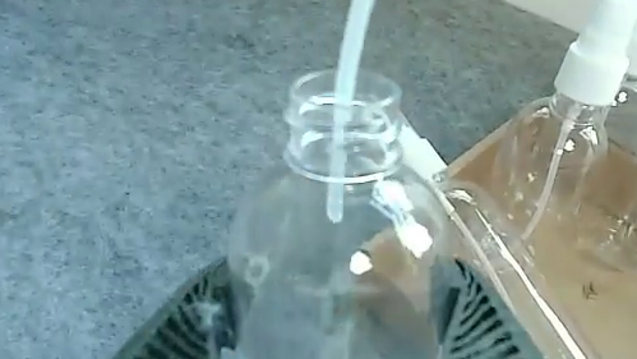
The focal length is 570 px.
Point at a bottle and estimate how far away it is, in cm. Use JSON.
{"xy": [336, 312], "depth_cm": 10.8}
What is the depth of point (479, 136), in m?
0.360
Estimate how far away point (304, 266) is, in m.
0.105
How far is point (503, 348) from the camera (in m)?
0.095
